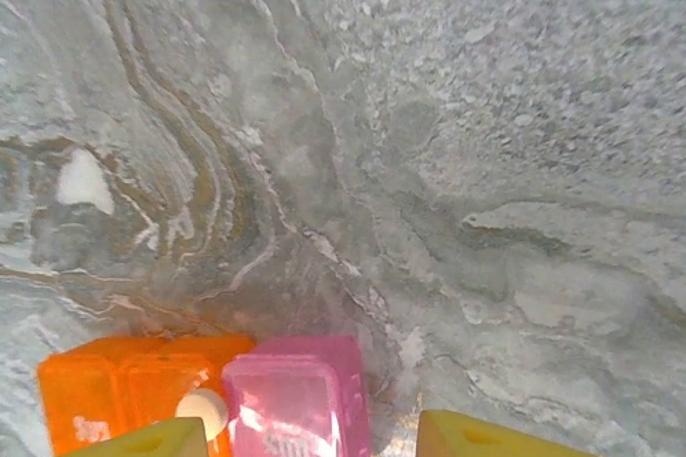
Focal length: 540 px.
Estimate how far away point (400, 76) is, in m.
0.120
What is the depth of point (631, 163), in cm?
10.6
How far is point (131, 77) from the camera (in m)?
0.147
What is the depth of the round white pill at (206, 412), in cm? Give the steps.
Actual span ~ 1.1 cm
Endpoints: (186, 397), (224, 426)
Apparent span = sqrt((224 - 186)**2 + (426 - 397)**2) = 48 px
Depth = focal length * actual span / apparent span = 540 * 1.1 / 48 = 12.4 cm
